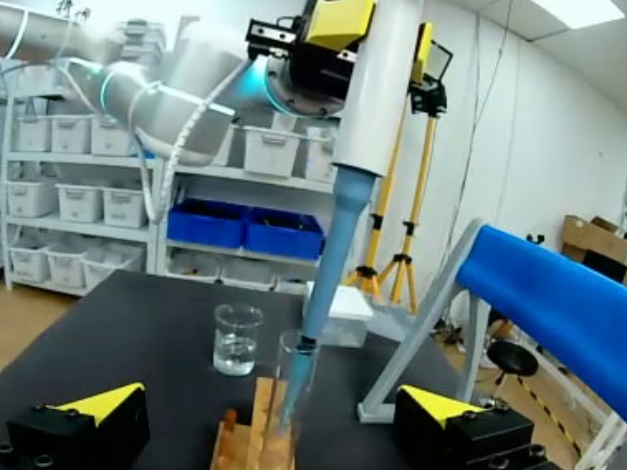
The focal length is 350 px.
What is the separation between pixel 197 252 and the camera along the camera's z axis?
210.1 centimetres

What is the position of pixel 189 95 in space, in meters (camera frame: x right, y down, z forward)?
(-0.130, -0.155, 0.341)

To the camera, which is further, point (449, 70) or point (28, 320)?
point (449, 70)

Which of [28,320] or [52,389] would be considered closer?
[52,389]

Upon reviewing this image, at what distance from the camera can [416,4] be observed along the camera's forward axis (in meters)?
0.13

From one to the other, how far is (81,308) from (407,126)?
2309mm

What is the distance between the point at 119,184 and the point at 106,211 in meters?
0.41

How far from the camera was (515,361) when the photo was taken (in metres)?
1.49

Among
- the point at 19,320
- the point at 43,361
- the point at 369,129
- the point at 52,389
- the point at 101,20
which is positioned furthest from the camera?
the point at 101,20

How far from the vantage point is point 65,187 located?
168.4 cm

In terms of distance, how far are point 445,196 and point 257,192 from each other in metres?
1.39

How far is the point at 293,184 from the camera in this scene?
6.106ft

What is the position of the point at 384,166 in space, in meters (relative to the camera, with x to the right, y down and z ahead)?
(0.030, -0.029, 0.143)

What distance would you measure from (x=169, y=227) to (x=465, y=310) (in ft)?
7.72

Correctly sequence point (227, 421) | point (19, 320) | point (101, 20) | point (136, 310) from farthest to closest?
1. point (101, 20)
2. point (19, 320)
3. point (136, 310)
4. point (227, 421)

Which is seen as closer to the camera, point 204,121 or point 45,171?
point 204,121

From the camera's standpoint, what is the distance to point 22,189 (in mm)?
1599

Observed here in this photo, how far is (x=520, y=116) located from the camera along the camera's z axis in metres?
2.46

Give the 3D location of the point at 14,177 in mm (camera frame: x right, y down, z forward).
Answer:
(-2178, -497, 1857)

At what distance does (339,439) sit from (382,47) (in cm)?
38.6

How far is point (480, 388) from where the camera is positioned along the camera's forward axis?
72.47 inches

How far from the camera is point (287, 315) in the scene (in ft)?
2.18

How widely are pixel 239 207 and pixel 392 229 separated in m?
1.09
